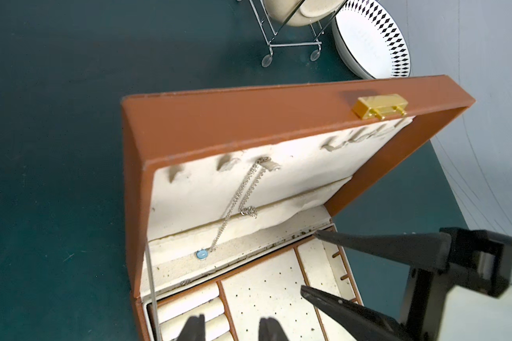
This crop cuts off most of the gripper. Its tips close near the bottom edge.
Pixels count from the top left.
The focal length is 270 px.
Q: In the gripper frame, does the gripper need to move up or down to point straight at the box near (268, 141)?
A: Up
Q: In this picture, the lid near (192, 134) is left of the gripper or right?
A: Left
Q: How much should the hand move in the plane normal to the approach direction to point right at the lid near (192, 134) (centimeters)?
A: 1.4 cm to the left, 6.2 cm up
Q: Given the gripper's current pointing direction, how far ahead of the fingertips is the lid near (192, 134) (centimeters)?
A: 2.3 cm
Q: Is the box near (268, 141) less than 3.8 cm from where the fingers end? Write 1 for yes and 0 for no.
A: 0
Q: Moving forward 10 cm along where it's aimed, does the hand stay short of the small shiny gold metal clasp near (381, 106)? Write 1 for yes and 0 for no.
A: 0
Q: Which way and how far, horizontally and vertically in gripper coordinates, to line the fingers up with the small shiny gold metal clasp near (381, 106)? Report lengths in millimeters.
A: 70 mm to the right, 61 mm up
